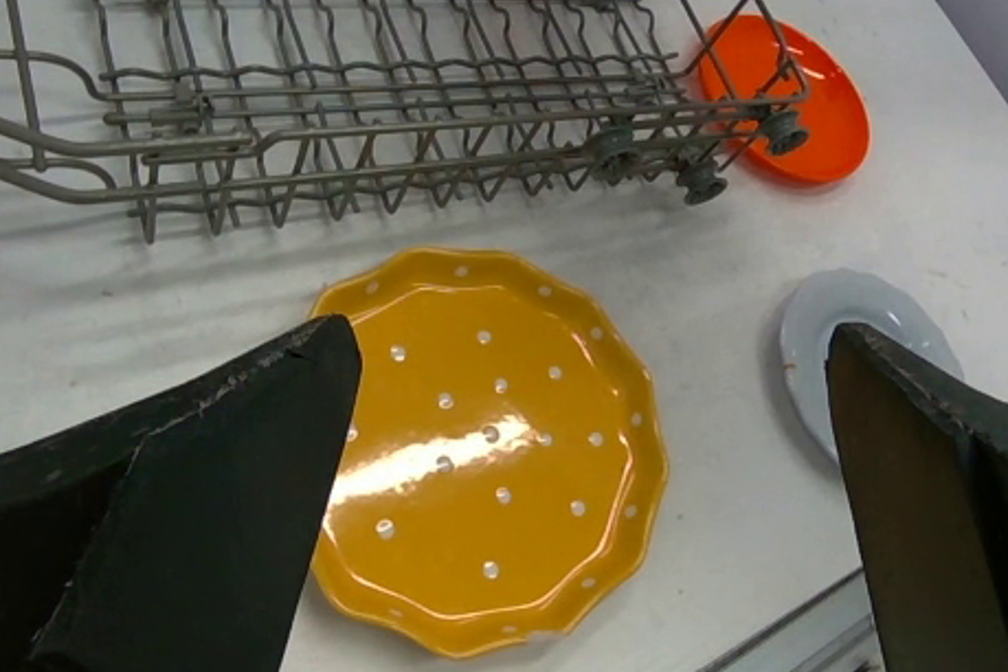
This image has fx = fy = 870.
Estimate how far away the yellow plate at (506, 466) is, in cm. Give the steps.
True size ≈ 19.0 cm
Edge pixels: (488, 253), (491, 648)
Size in the image = √((491 - 488)² + (648 - 253)²) = 395 px
Distance = focal length × true size / size in the image = 870 × 19.0 / 395 = 41.8 cm
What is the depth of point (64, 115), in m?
0.41
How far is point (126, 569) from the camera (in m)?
0.08
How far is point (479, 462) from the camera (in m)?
0.41
